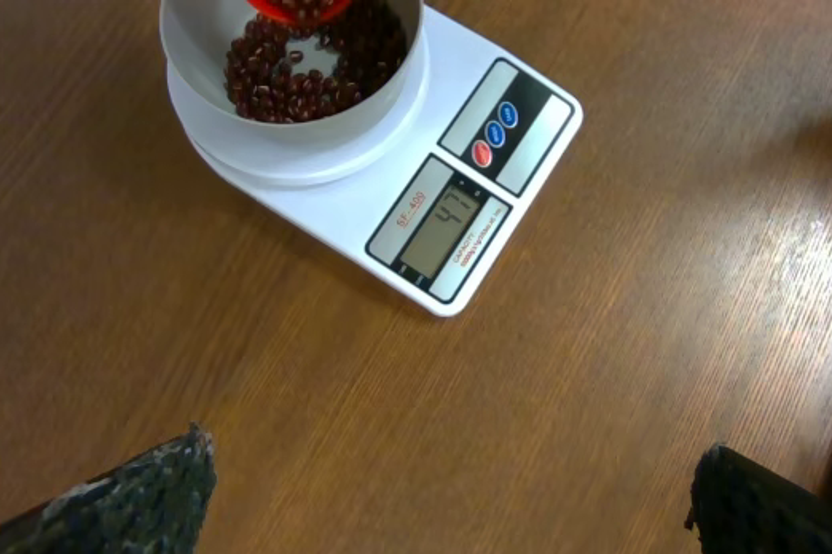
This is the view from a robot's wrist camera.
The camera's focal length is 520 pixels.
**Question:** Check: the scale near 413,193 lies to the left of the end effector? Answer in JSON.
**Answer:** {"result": true}

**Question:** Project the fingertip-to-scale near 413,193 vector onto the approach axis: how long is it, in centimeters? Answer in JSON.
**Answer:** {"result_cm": 20.9}

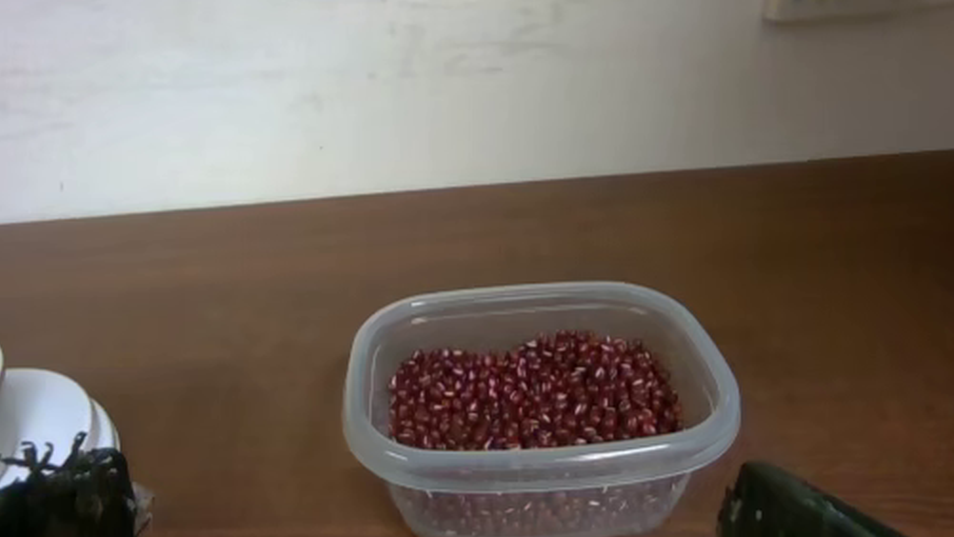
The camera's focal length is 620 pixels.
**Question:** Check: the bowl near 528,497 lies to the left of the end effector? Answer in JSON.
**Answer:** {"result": false}

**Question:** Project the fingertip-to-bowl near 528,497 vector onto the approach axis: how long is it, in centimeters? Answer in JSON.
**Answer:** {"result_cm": 10.9}

